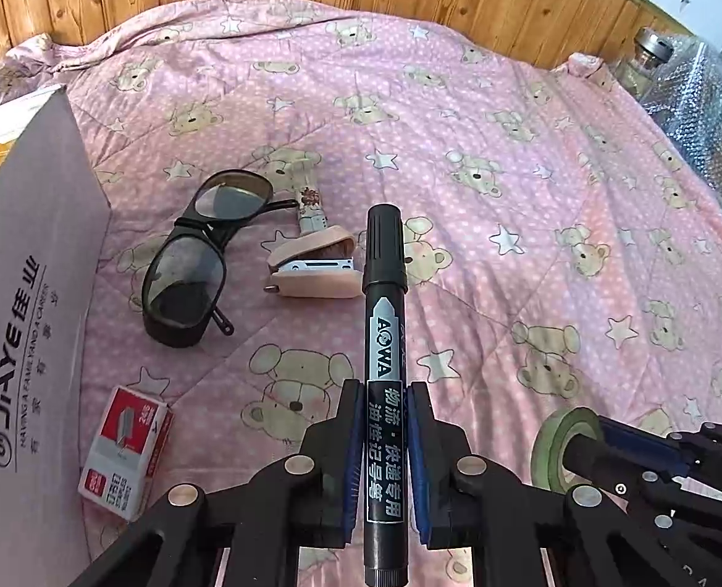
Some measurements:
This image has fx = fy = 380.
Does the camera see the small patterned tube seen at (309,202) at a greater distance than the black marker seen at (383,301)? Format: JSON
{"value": true}
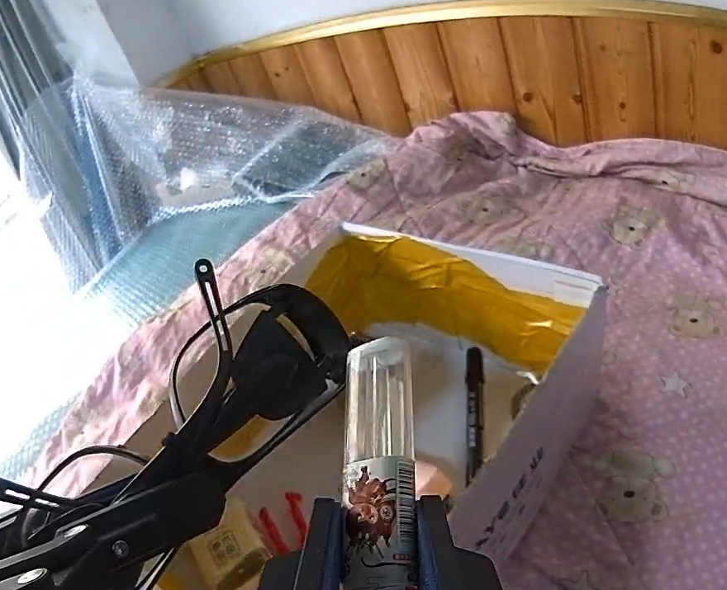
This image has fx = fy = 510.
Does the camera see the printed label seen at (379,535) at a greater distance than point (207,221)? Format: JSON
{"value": false}
